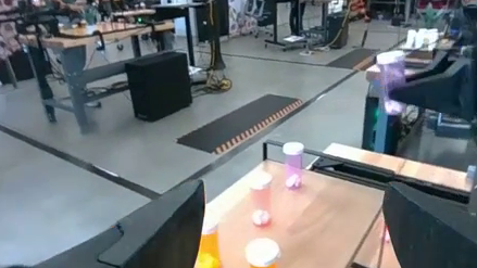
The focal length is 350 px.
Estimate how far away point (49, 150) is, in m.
2.892
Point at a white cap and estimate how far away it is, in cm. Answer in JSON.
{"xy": [263, 247], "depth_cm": 30.4}
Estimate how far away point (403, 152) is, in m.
2.467
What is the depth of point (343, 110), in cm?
350.5
